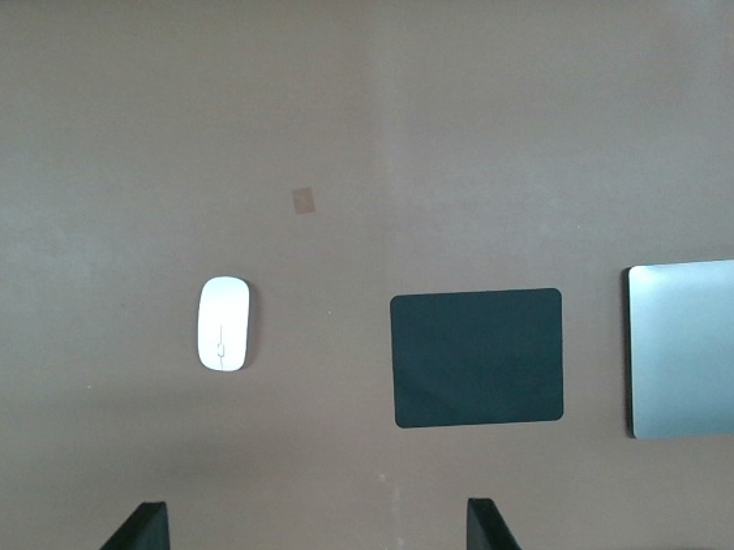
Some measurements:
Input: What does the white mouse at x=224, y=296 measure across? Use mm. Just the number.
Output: 58
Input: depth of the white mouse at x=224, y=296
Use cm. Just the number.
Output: 60.1
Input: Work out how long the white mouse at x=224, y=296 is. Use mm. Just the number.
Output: 113
